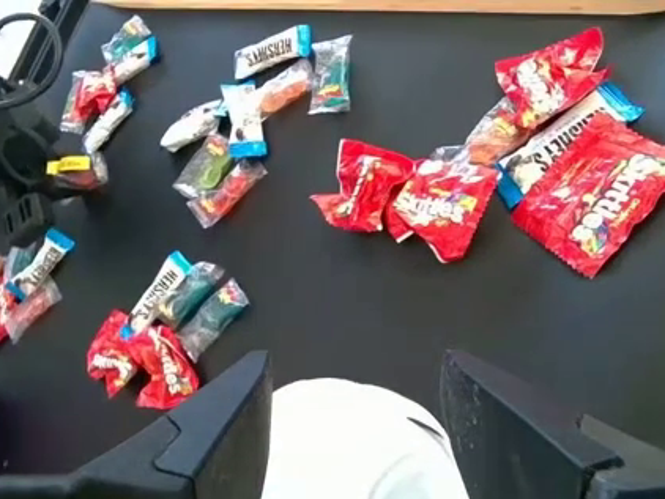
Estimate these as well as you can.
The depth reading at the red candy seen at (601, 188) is 30cm.
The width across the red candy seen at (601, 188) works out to 8cm.
